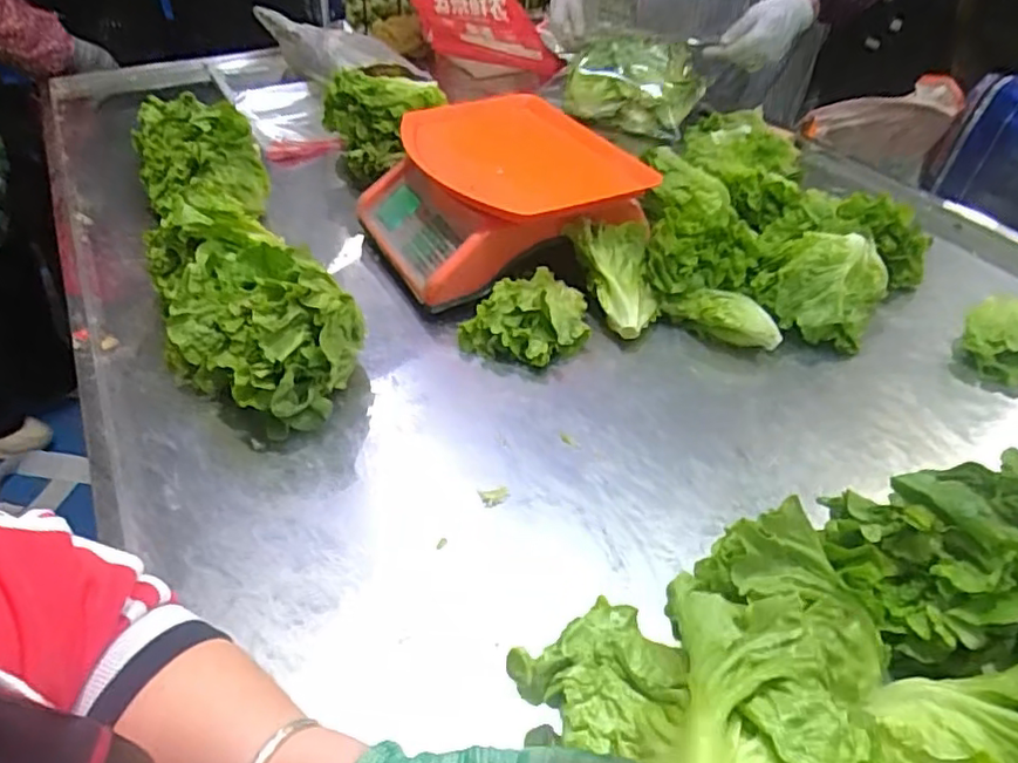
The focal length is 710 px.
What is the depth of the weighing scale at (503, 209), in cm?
86.6
